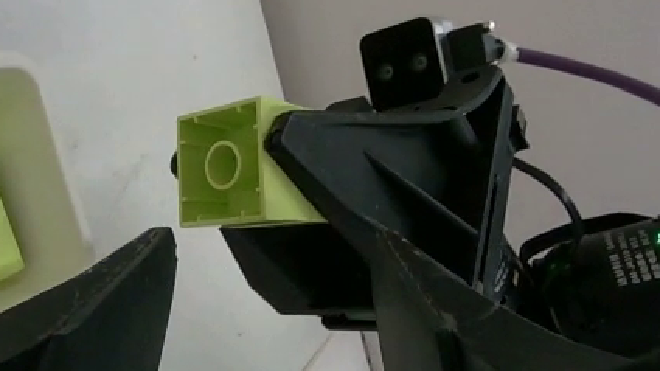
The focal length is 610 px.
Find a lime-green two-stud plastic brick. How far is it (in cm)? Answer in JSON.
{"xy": [233, 185], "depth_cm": 16.3}
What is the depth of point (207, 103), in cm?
50.3
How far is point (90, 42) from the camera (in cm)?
38.0
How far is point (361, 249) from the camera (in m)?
0.174
